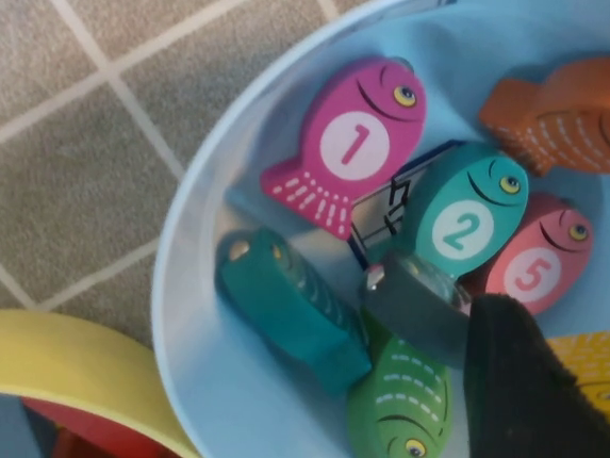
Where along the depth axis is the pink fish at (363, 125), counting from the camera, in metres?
0.14 m
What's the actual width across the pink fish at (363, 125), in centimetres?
2 cm
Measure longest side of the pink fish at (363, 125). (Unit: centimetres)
4 cm
